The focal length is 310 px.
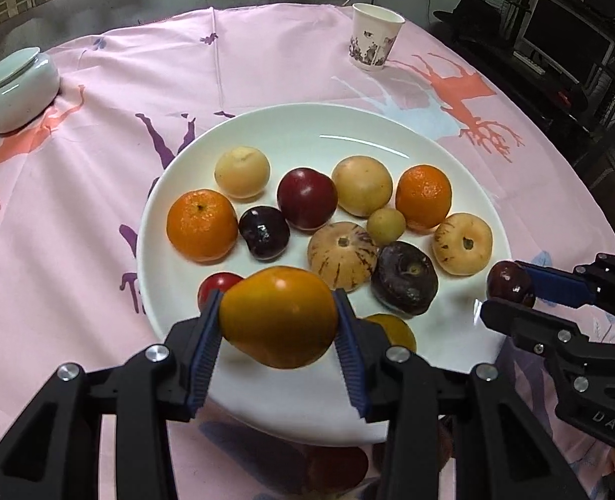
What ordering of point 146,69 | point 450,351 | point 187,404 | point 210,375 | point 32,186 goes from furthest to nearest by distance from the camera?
point 146,69, point 32,186, point 450,351, point 210,375, point 187,404

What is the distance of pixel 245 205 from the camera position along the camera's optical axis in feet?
0.717

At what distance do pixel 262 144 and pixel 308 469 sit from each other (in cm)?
23.2

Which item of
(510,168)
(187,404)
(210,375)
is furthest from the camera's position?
(510,168)

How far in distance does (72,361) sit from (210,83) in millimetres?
319

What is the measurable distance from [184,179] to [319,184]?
9.4 cm

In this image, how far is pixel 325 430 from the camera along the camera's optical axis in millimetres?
131

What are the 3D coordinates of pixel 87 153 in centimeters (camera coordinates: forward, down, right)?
(23.3, -8.9, -21.4)

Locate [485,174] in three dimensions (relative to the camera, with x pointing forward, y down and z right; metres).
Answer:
(0.273, -0.072, 0.186)

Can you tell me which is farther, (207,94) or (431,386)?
(207,94)

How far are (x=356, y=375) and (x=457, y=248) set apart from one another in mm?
140

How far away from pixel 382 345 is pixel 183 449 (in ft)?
0.434

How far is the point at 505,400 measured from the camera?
6.0 centimetres

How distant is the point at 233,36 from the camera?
0.372 meters

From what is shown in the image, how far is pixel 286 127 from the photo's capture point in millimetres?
245

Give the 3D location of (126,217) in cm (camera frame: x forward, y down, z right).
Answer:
(20.1, -2.2, -13.5)

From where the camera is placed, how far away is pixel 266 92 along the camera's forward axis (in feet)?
1.011

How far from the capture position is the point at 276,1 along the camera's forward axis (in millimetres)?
793

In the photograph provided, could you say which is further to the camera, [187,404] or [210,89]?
[210,89]

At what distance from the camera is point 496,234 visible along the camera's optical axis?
20.3cm

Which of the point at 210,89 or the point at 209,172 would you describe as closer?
the point at 209,172

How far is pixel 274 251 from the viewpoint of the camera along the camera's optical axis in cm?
18.9

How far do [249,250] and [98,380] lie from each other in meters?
0.132
